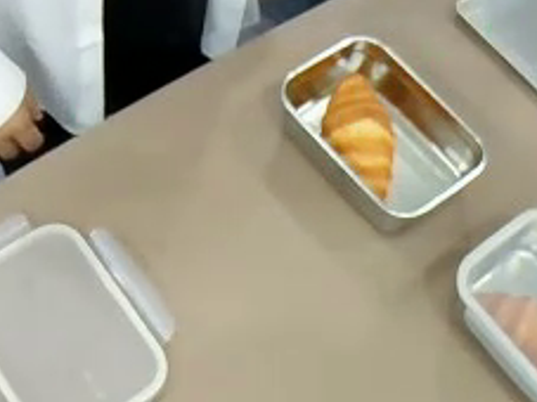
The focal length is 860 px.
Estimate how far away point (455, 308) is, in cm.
77.6
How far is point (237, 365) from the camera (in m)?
0.716
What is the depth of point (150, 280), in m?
0.732
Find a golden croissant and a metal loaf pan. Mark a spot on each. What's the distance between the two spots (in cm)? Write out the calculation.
Golden croissant: pixel (356, 121), depth ≈ 77.8 cm
Metal loaf pan: pixel (441, 154), depth ≈ 83.4 cm
Gap across the image ≈ 8.6 cm
Depth gap = 83.4 - 77.8 = 5.6 cm
Distance = √(gap across the image² + depth gap²) = √(8.6² + 5.6²) = 10.3 cm
